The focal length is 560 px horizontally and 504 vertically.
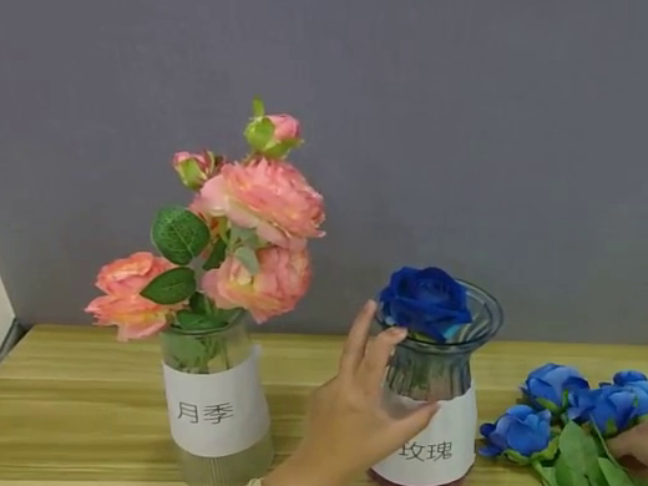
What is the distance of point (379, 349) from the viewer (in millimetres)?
383

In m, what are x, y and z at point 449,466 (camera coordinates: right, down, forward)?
(0.106, 0.214, 0.459)

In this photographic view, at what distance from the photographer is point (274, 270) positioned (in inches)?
15.27

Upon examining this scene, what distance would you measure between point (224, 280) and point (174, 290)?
0.119 ft

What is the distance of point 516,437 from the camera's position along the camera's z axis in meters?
0.508

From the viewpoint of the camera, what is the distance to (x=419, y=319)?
38.6cm

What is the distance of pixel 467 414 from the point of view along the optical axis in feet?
1.491

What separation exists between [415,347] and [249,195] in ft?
0.530

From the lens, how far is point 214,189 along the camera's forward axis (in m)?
0.364

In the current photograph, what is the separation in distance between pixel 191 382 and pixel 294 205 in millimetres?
202

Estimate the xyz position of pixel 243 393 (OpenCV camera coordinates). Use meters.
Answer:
(-0.067, 0.140, 0.484)

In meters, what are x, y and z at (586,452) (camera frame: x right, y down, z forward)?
(0.252, 0.225, 0.495)

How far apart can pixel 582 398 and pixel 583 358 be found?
0.588 ft

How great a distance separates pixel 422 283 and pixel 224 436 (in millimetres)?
228

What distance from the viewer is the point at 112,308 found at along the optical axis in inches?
16.31

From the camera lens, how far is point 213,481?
0.518 meters

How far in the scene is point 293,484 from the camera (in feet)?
1.236

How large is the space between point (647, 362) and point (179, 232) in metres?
0.612
